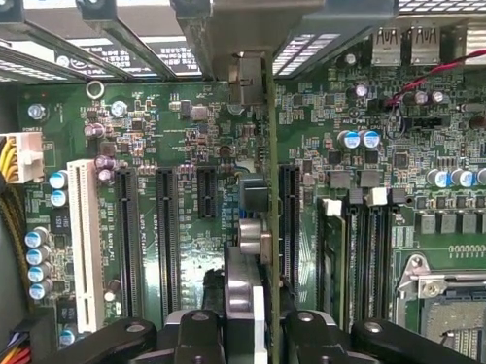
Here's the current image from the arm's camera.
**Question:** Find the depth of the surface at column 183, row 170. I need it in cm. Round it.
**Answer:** 19 centimeters

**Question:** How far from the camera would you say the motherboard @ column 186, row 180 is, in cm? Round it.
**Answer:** 19 centimeters

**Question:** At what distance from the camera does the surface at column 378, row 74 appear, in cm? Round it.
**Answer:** 19 centimeters

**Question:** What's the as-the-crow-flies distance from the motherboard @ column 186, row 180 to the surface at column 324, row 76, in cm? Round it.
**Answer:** 9 centimeters

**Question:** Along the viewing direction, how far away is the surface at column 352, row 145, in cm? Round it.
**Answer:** 19 centimeters

